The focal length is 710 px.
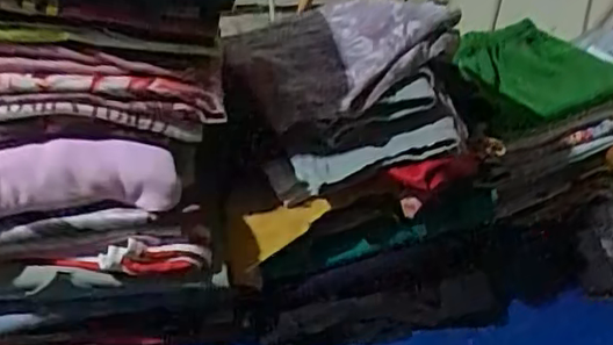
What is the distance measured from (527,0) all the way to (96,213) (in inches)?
31.24

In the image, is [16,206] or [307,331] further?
[307,331]

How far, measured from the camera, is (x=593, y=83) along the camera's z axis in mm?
823

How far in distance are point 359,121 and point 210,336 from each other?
228 millimetres

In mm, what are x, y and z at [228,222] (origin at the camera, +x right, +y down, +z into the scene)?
(-65, 41, 586)

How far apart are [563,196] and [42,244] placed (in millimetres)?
586

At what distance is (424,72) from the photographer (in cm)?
62.6

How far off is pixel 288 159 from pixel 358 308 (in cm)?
15.4

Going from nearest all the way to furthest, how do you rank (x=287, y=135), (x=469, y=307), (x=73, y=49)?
(x=73, y=49) < (x=287, y=135) < (x=469, y=307)

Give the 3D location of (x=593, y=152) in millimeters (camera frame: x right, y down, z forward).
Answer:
(328, -23, 805)

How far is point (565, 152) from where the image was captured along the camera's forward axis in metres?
0.795

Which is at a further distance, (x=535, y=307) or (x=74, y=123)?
(x=535, y=307)

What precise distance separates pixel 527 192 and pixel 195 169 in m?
0.422

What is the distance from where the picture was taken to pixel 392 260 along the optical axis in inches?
25.43

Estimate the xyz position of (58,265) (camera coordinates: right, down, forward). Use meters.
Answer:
(-0.197, 0.074, 0.567)

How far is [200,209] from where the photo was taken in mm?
566

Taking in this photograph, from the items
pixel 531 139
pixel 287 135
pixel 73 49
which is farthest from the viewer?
pixel 531 139

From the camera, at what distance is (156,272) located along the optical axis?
1.880ft

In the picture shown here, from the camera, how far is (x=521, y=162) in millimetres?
772

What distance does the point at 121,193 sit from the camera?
0.550 metres

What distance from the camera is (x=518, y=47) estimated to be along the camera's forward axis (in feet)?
2.796

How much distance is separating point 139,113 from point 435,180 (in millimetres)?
253

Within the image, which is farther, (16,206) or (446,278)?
(446,278)
